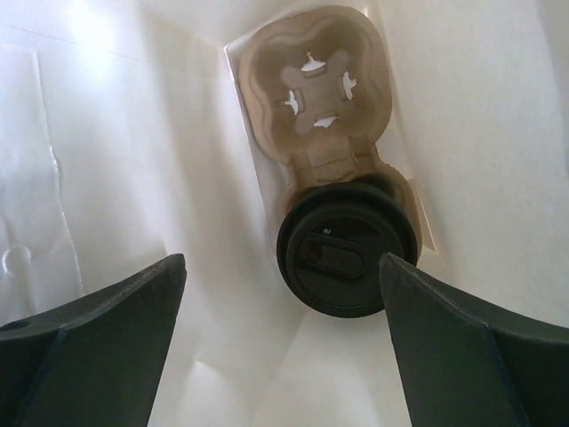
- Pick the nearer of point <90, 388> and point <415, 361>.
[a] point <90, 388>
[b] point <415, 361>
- [a]
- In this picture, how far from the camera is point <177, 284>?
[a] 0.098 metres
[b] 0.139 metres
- [b]
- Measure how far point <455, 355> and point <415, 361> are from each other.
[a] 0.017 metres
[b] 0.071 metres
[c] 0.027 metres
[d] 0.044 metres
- [c]
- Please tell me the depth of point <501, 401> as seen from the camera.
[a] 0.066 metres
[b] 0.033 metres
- [a]
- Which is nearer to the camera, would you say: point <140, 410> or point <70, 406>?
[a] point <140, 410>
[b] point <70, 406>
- [b]
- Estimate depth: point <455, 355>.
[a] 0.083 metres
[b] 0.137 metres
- [a]
